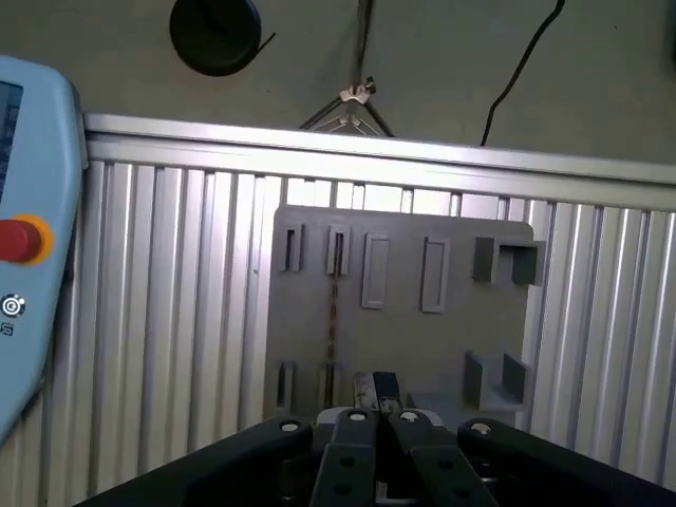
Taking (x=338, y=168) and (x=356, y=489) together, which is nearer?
(x=356, y=489)

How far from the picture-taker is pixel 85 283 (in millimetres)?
331

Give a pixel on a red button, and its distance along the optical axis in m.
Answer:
[21,239], 0.279 m

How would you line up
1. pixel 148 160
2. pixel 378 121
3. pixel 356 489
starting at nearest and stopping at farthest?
pixel 356 489 < pixel 148 160 < pixel 378 121

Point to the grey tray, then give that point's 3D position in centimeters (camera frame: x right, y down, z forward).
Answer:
(401,338), at (5.0, 6.4, 33.3)

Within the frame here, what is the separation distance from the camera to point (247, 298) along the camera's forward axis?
0.338m

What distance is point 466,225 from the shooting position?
0.329m

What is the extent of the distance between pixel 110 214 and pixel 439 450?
0.325 m

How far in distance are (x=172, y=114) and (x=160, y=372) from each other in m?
0.963

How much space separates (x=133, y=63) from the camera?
3.633 ft

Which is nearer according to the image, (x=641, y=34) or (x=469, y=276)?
(x=469, y=276)

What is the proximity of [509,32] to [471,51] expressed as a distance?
4.49 inches

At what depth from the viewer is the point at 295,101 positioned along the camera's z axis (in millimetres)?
1110

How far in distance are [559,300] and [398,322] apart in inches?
5.37

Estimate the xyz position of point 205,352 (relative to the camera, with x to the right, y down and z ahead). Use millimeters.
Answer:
(-108, 77, 338)

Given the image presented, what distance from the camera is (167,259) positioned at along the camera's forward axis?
333 mm

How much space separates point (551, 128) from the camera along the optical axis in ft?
3.680

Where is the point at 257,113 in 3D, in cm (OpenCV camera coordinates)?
(-21.8, -38.6, 111.2)

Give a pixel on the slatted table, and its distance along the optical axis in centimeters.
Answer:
(170,318), 33.6 centimeters

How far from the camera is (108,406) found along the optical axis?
1.107ft
